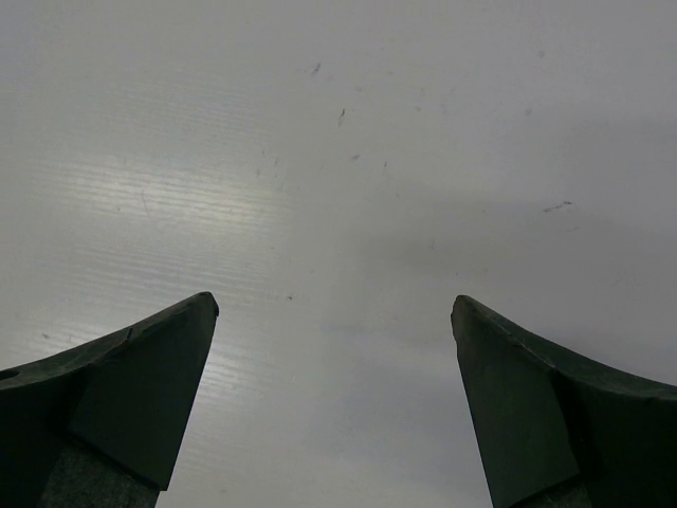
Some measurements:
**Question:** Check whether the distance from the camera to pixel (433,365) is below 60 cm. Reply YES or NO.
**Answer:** YES

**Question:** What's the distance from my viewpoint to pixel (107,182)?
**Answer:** 27.4 cm

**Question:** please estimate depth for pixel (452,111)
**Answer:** 26.9 cm

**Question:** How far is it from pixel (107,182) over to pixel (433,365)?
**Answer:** 24.4 cm

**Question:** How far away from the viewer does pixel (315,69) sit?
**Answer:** 27.4 cm

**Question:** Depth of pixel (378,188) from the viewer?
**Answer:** 26.8 cm

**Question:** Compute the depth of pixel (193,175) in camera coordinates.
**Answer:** 27.2 cm

